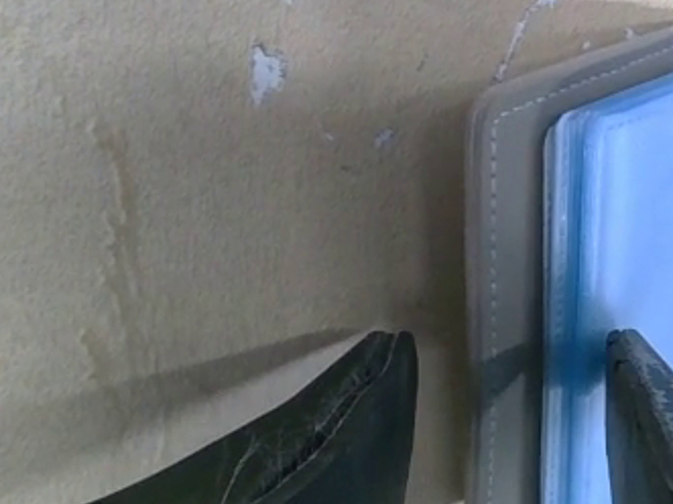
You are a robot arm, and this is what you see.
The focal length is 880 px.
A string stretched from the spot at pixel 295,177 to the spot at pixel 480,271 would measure 3.4 cm.
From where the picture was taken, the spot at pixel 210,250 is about 14.6 cm away.
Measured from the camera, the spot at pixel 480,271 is 14.6 cm away.
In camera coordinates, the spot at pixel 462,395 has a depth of 17.6 cm.
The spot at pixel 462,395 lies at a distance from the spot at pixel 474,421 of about 1.8 cm.
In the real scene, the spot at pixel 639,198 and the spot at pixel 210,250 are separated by 7.0 cm, point to point.
